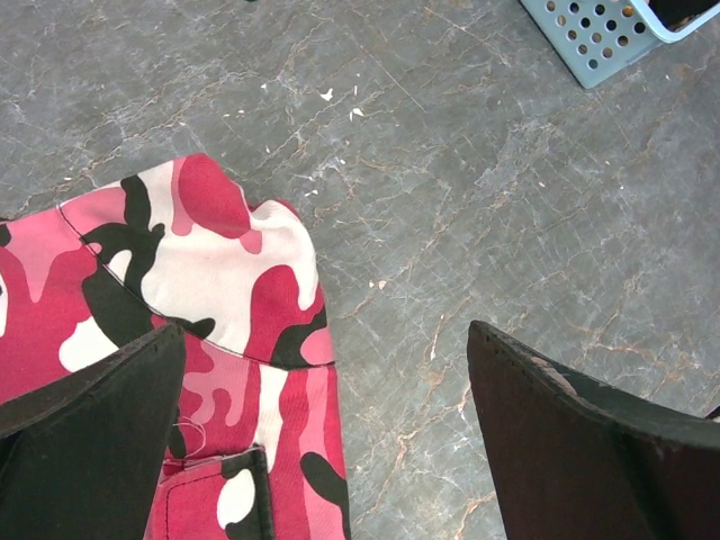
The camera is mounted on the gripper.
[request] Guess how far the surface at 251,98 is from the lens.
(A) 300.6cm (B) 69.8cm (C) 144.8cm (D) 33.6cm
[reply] D
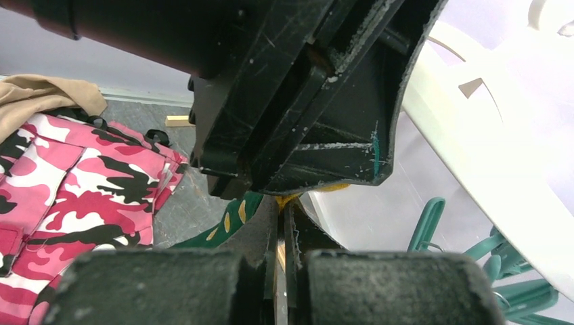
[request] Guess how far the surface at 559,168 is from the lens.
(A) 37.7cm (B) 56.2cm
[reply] A
